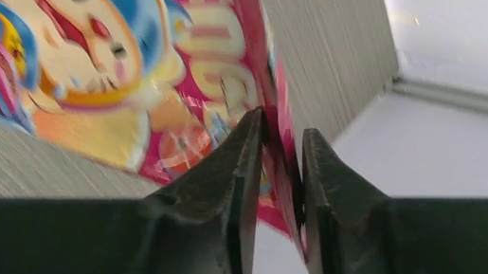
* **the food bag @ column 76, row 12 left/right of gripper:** Left
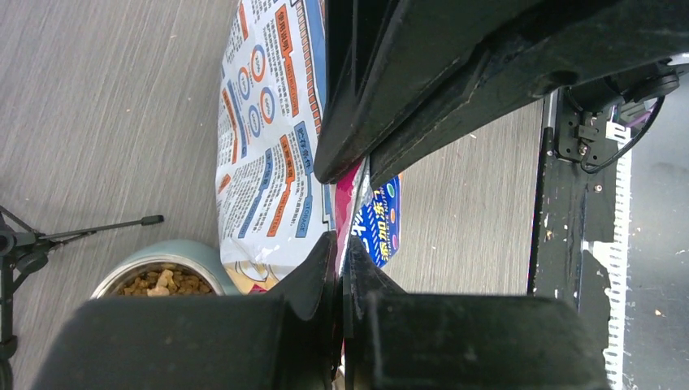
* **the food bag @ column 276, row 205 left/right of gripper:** Left
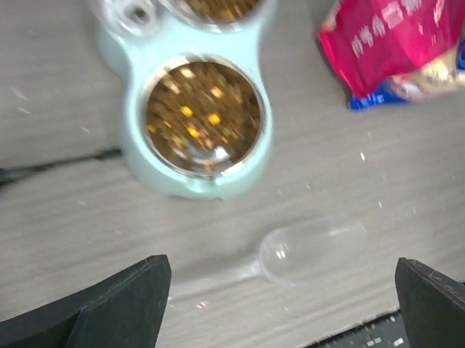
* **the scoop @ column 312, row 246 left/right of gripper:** Right
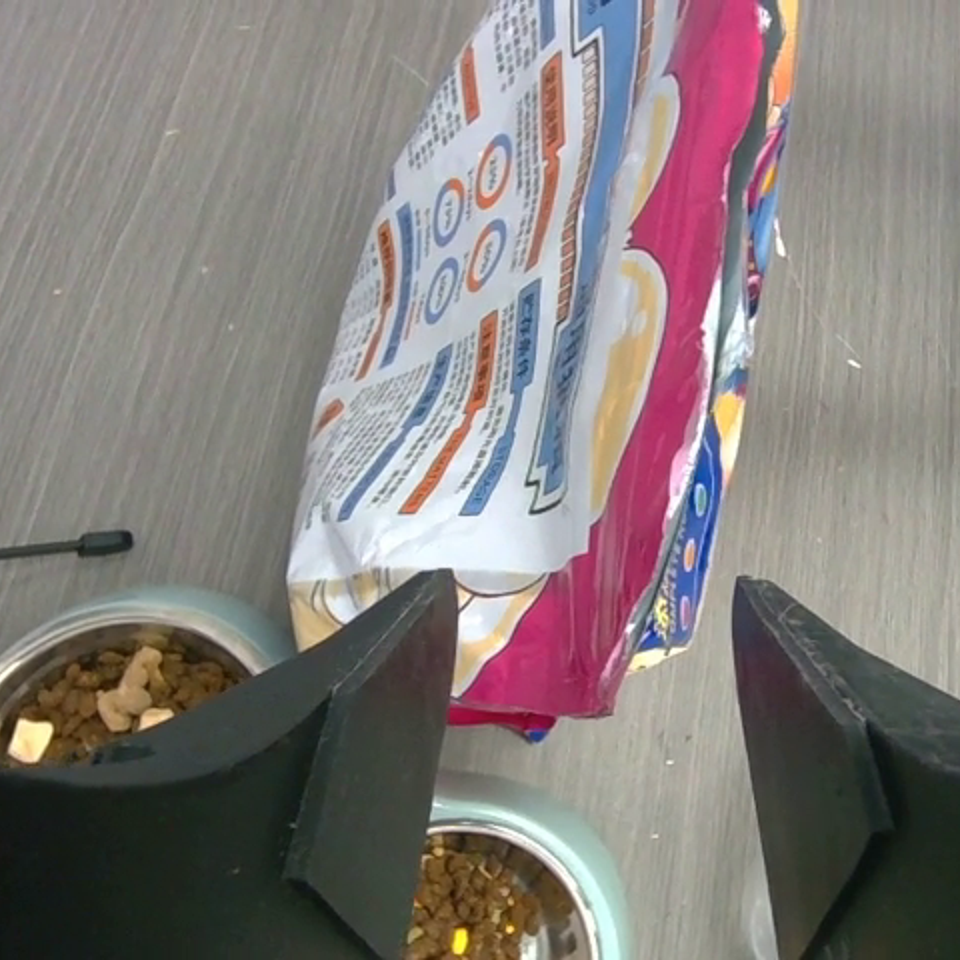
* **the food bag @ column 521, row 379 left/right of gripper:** Left
